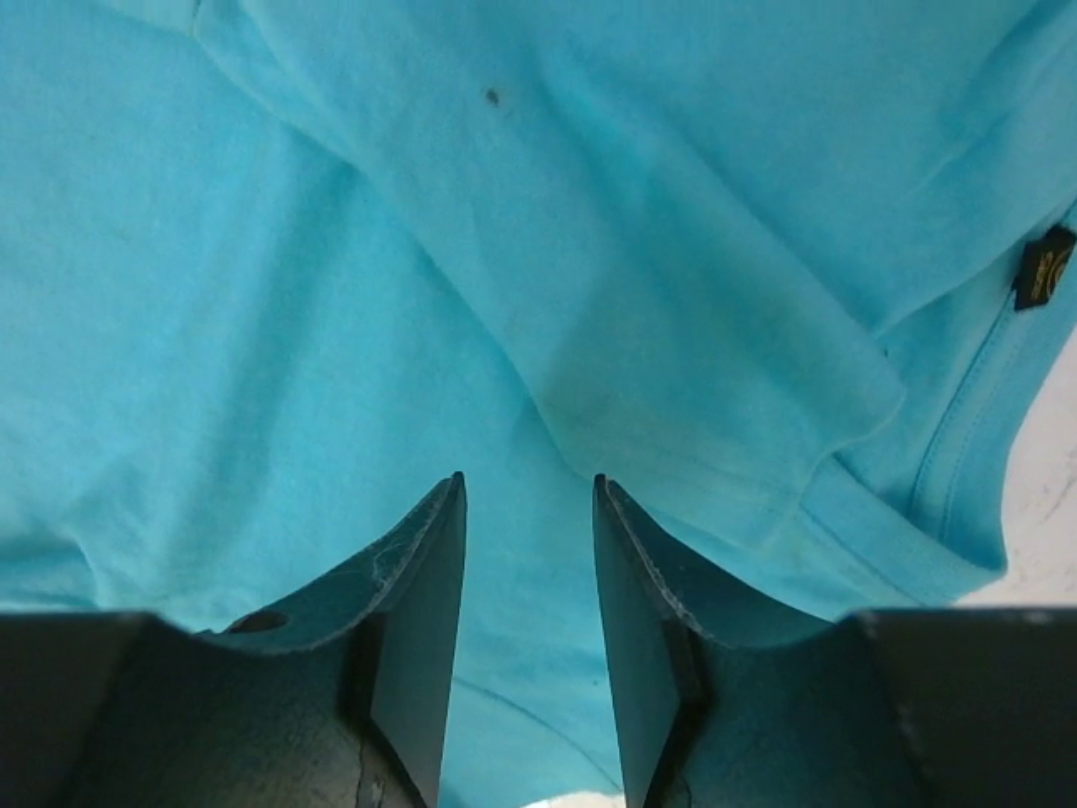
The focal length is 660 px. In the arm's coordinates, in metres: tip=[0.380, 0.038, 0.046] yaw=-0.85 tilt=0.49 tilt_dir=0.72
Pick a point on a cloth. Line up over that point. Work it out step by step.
Cloth: pixel (339, 253)
Going straight down, the gripper lands at: (528, 436)
Error right in the image ≈ -0.045 m
Error up in the image ≈ 0.050 m
Image right, in the arm's axes = (cos(yaw), sin(yaw)) = (cos(-0.85), sin(-0.85)) = (0.660, -0.751)
Image up, in the arm's axes = (-sin(yaw), cos(yaw)) = (0.751, 0.660)
Move = error right × image right + error up × image up = -0.045 × (0.660, -0.751) + 0.050 × (0.751, 0.660) = (0.008, 0.067) m
Goal = tip + move = (0.380, 0.038) + (0.008, 0.067) = (0.388, 0.105) m
Length of the move = √(0.008² + 0.067²) = 0.067 m
Lined up before the move (within 0.02 m)? 0.067 ≥ 0.02, so no
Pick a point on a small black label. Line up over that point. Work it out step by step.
Small black label: pixel (1045, 256)
Going straight down, the gripper lands at: (528, 436)
Error right in the image ≈ 0.119 m
Error up in the image ≈ 0.050 m
Image right, in the arm's axes = (cos(yaw), sin(yaw)) = (cos(-0.85), sin(-0.85)) = (0.660, -0.751)
Image up, in the arm's axes = (-sin(yaw), cos(yaw)) = (0.751, 0.660)
Move = error right × image right + error up × image up = 0.119 × (0.660, -0.751) + 0.050 × (0.751, 0.660) = (0.116, -0.056) m
Goal = tip + move = (0.380, 0.038) + (0.116, -0.056) = (0.496, -0.018) m
Length of the move = √(0.116² + (-0.056)²) = 0.129 m
Lined up before the move (within 0.02 m)? 0.129 ≥ 0.02, so no
